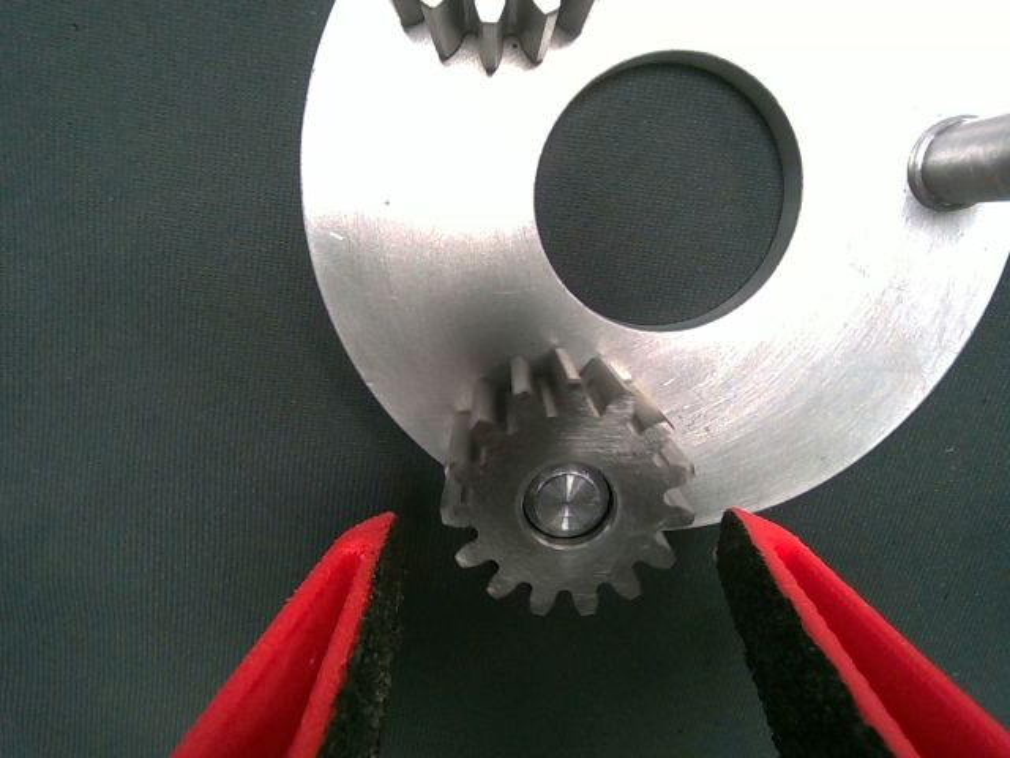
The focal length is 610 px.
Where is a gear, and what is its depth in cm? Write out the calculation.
Location: (570, 499)
Edge pixels: (487, 561), (648, 400)
Span in pixels = √((648 - 487)² + (561 - 400)²) = 228 px
True span ≈ 3.8 cm
Distance from the camera = focal length × true span / span in pixels = 610 × 3.8 / 228 = 10.2 cm
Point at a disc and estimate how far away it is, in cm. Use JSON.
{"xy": [426, 239], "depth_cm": 11.3}
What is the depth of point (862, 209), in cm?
11.3
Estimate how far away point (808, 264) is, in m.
0.116
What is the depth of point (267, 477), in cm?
13.3
